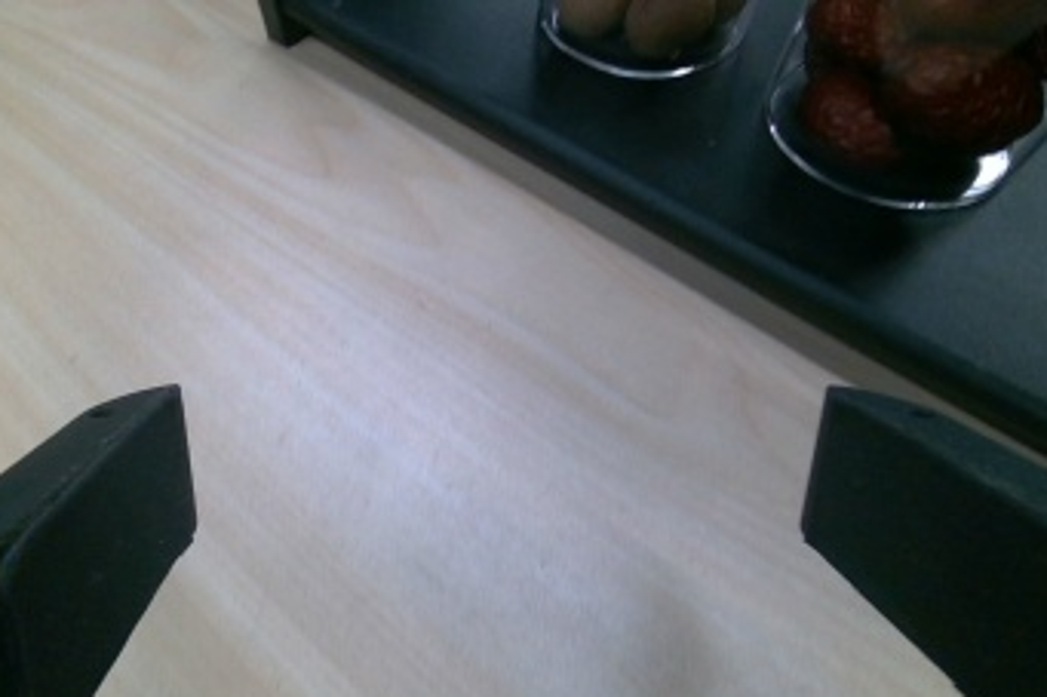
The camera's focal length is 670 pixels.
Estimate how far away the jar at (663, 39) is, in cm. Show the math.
Physical size ≈ 5.6 cm
Edge pixels: (548, 39), (738, 39)
Size in pixels = 738 - 548 = 190 px
Depth = focal length · physical size / size in pixels = 670 · 5.6 / 190 = 19.7 cm
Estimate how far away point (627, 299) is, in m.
0.17
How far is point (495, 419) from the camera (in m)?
0.15
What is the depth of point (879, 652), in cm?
12.2
